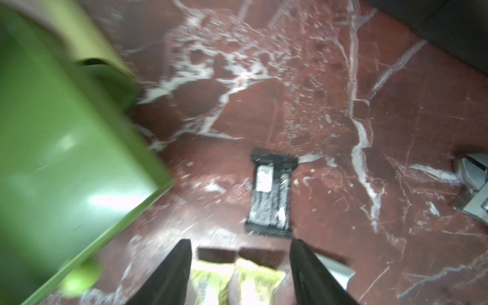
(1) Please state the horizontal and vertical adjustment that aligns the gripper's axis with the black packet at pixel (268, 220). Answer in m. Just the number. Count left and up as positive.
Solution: [-0.030, -0.060]
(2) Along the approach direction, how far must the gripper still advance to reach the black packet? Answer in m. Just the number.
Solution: 0.074
